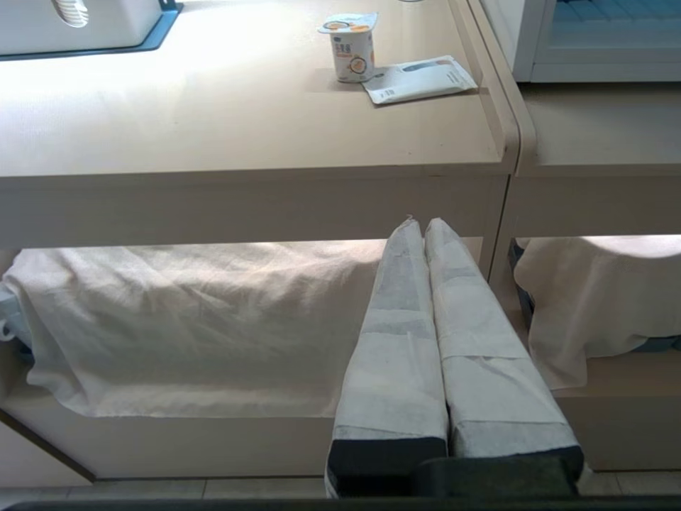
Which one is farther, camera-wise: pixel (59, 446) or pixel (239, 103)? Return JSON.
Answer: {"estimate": "pixel (59, 446)"}
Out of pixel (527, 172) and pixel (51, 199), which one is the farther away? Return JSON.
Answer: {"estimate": "pixel (51, 199)"}
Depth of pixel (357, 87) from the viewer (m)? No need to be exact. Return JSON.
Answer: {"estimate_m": 0.54}
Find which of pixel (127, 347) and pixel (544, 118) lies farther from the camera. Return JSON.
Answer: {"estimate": "pixel (127, 347)"}
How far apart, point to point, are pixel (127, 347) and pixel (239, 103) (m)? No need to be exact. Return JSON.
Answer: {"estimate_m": 0.52}
